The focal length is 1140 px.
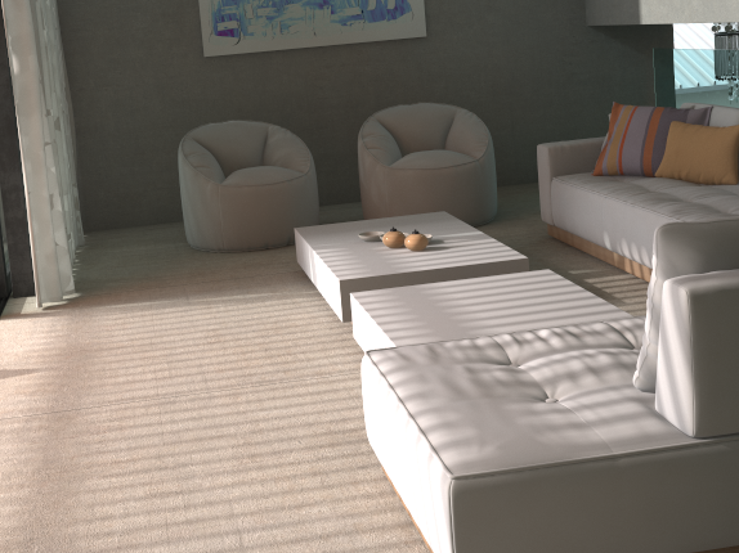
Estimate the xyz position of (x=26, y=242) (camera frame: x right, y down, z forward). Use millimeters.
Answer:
(-1963, -190, 6415)

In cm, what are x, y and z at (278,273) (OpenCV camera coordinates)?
(-53, -2, 660)

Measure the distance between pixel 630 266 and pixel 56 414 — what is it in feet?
9.82

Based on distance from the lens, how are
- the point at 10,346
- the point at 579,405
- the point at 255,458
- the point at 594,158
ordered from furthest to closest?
the point at 594,158, the point at 10,346, the point at 255,458, the point at 579,405

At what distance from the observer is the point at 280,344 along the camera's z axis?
518cm

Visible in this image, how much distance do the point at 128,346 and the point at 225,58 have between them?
3.67m

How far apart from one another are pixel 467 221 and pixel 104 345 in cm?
288

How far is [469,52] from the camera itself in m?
8.79

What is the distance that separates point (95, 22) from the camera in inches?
321

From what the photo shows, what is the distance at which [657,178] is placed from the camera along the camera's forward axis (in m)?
6.31

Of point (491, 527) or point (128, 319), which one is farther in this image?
point (128, 319)

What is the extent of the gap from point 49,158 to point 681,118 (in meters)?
3.53

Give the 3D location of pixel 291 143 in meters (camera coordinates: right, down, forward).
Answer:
(-0.53, -0.91, 7.70)

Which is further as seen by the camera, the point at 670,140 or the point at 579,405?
the point at 670,140

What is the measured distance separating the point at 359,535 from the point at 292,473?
1.68 feet

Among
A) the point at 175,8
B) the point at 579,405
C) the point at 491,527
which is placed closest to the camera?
the point at 491,527

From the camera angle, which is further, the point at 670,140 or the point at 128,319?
the point at 670,140

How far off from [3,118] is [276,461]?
10.9ft

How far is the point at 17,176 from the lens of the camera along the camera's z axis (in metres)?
6.33

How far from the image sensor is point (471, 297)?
4.74 meters

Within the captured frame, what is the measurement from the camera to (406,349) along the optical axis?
356 centimetres

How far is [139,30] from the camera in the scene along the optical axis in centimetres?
824

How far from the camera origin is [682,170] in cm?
622
